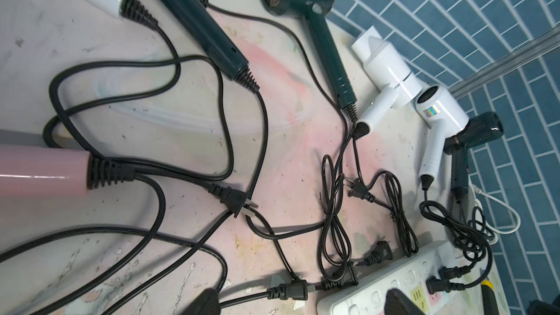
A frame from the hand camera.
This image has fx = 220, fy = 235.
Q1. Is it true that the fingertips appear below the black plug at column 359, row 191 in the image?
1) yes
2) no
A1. 1

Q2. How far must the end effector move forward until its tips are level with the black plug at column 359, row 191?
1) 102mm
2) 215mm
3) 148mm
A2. 2

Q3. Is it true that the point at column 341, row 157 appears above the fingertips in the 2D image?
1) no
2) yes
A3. 2

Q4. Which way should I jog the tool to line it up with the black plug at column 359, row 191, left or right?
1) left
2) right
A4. 2

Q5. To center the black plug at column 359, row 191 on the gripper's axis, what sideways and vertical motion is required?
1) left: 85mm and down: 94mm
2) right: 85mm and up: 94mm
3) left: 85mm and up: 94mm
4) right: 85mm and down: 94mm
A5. 4

